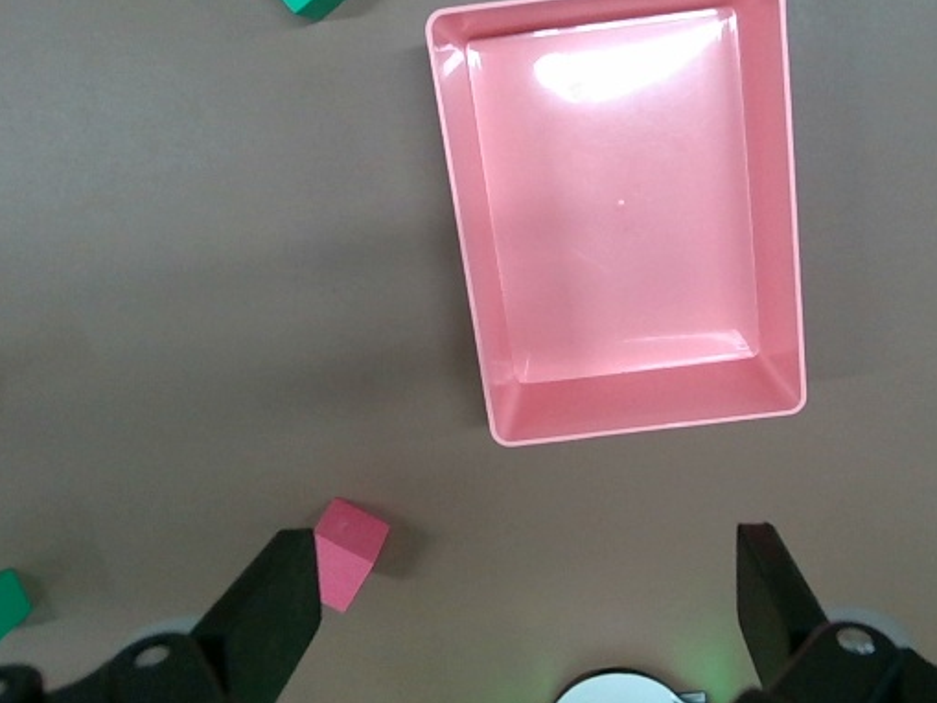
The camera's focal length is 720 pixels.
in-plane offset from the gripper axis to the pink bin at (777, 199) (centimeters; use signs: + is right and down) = (16.6, -7.3)
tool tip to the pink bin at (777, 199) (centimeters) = 42.0
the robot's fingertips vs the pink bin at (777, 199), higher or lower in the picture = lower
